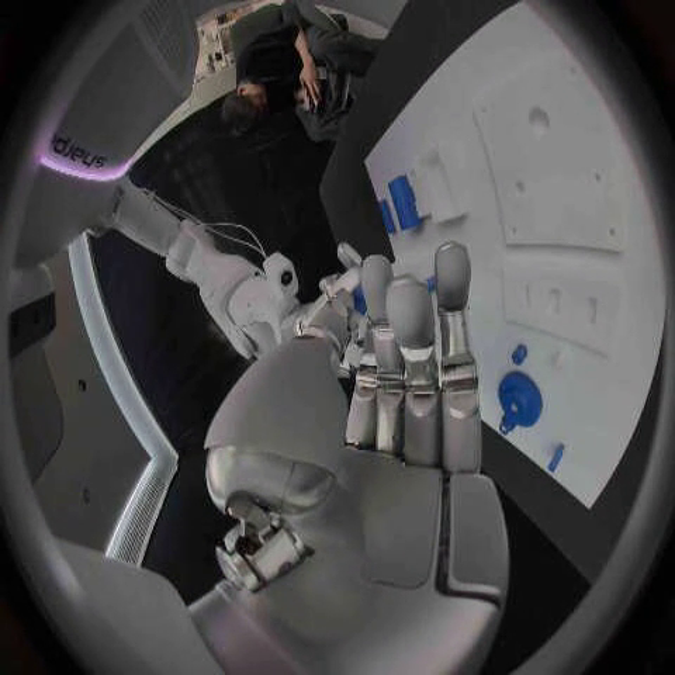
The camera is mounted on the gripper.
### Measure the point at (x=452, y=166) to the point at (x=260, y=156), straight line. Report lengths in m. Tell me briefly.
About 1.391 m, straight-line.

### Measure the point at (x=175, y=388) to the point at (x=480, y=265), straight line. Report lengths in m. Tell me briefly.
About 1.871 m, straight-line.

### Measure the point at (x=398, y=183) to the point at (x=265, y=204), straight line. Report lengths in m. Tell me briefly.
About 1.218 m, straight-line.

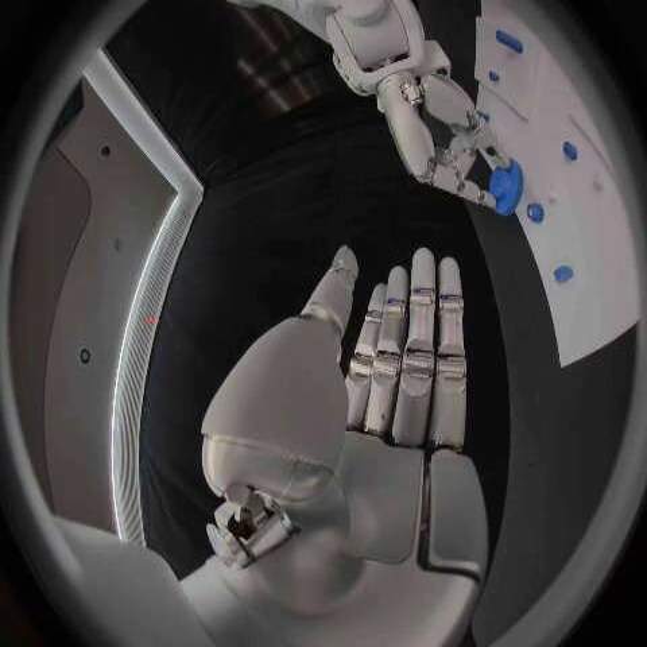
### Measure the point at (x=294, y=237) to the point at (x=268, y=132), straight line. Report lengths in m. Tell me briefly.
About 0.965 m, straight-line.

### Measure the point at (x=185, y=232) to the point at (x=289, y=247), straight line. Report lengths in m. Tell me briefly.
About 1.112 m, straight-line.

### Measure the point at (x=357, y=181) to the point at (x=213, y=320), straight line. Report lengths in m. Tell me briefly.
About 0.955 m, straight-line.

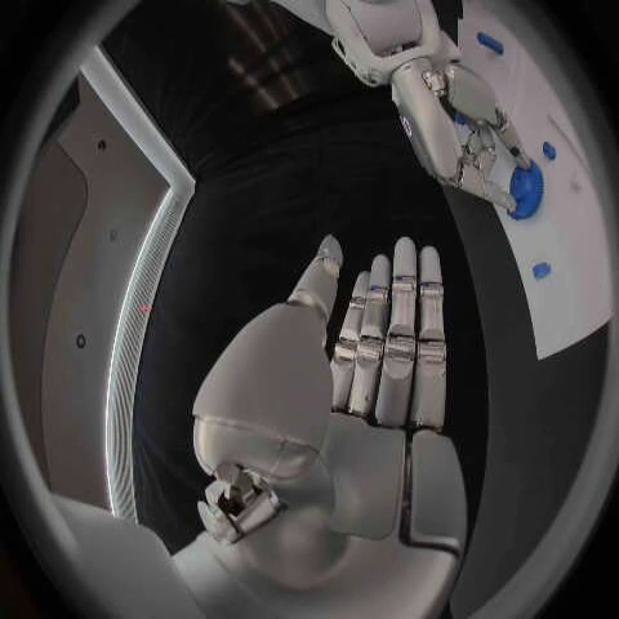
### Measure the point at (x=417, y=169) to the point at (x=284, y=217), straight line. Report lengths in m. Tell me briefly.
About 0.778 m, straight-line.

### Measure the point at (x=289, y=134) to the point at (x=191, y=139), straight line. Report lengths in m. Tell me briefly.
About 0.883 m, straight-line.

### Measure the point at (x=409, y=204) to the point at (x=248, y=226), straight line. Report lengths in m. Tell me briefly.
About 0.864 m, straight-line.

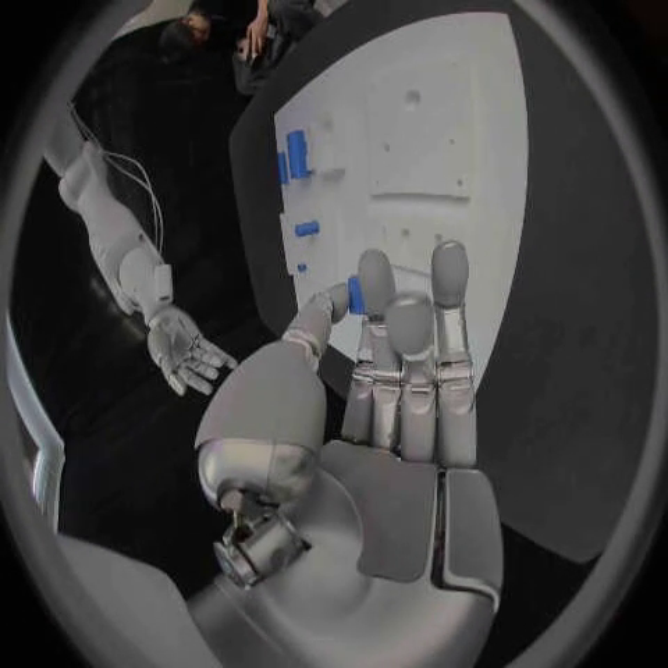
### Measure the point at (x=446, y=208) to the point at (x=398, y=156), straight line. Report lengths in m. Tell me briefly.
About 0.064 m, straight-line.

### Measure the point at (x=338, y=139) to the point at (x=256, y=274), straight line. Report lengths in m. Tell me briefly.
About 0.517 m, straight-line.

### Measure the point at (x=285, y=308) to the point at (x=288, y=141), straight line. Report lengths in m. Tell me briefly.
About 0.348 m, straight-line.

